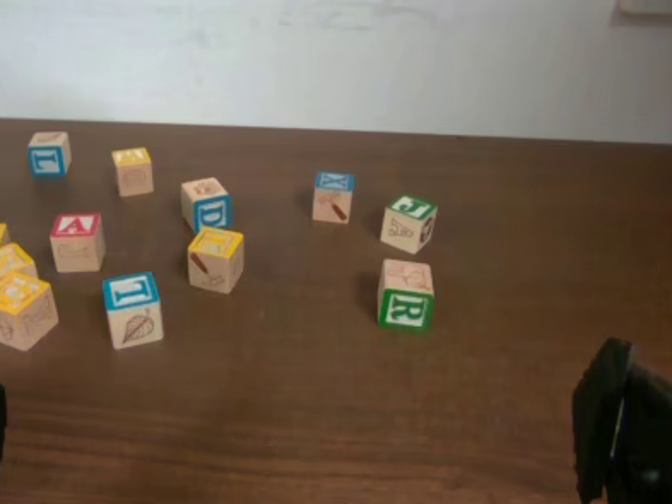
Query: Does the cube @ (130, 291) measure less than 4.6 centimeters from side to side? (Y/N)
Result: Y
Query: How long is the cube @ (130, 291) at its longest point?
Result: 4.2 centimeters
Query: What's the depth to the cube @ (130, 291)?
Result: 32.9 centimeters
